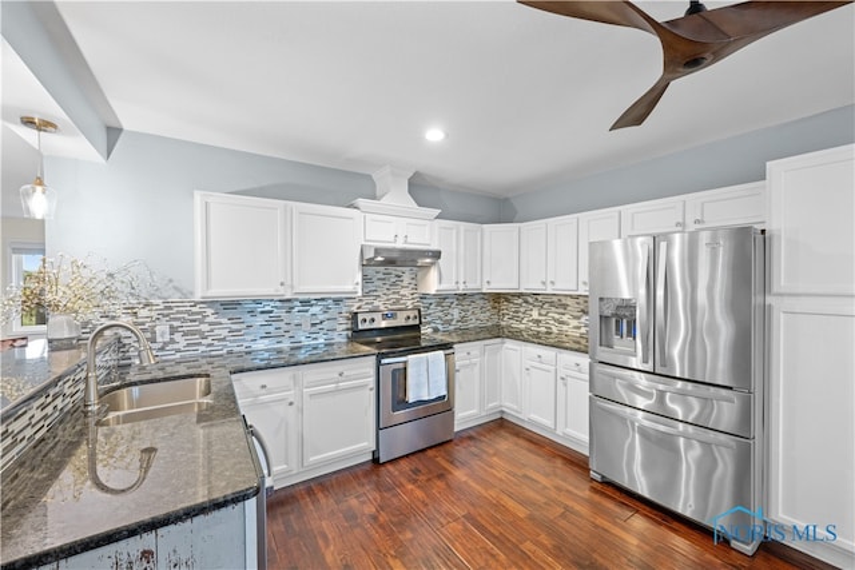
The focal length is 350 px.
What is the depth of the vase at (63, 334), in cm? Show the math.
Edge pixels: (63, 314), (63, 349)
True size: about 20.1 cm
Apparent size = 349 - 314 = 35 px
Depth = focal length * true size / apparent size = 350 * 20.1 / 35 = 201.0 cm
